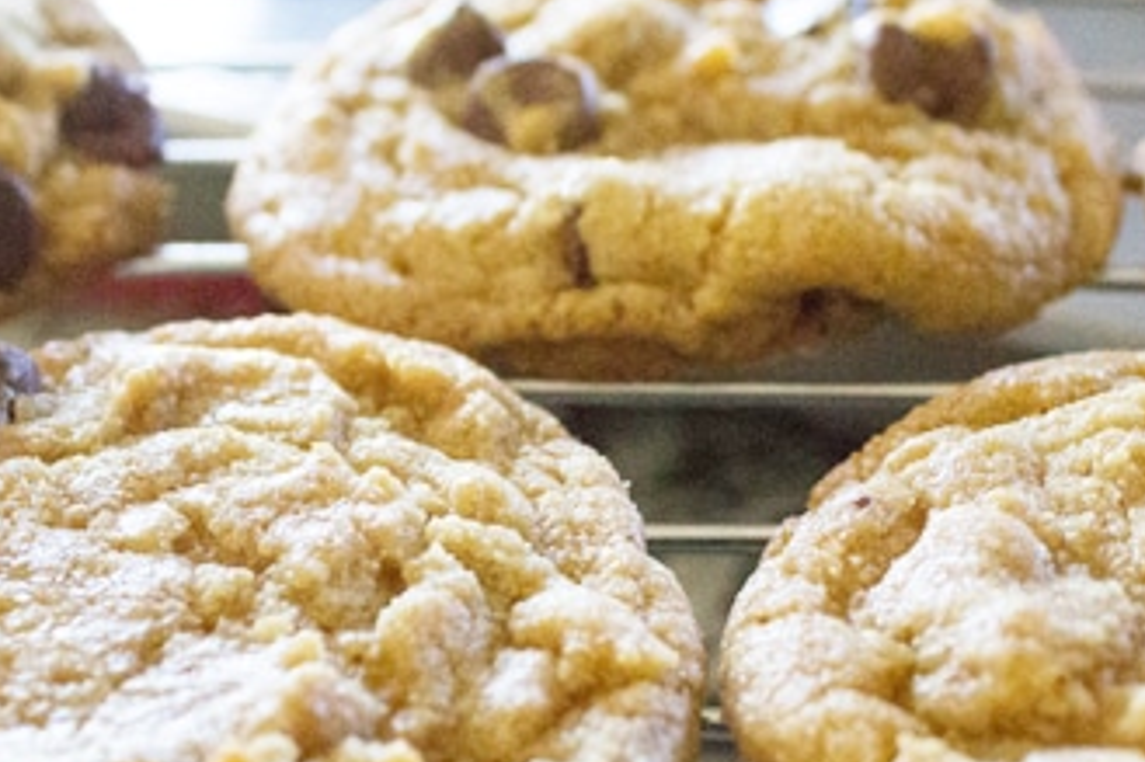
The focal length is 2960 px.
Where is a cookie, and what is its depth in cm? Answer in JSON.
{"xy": [683, 151], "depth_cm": 25.4}
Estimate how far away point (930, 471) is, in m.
0.222
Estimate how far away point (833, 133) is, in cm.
25.4
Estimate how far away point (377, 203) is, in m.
0.251
